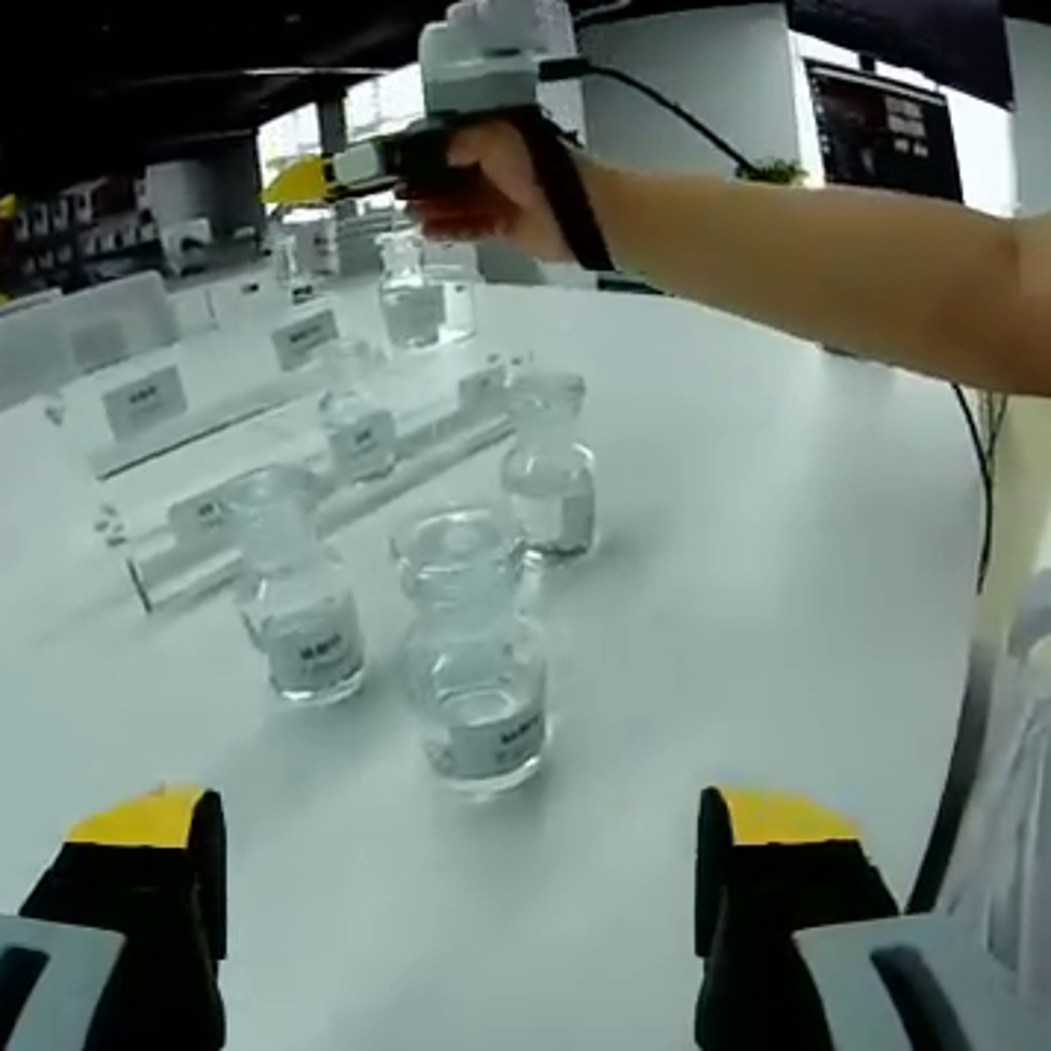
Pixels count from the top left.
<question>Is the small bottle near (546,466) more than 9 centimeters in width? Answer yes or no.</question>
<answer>no</answer>
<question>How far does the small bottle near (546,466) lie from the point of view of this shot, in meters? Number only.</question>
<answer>0.291</answer>
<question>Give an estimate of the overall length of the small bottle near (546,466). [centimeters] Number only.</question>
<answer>9.4</answer>
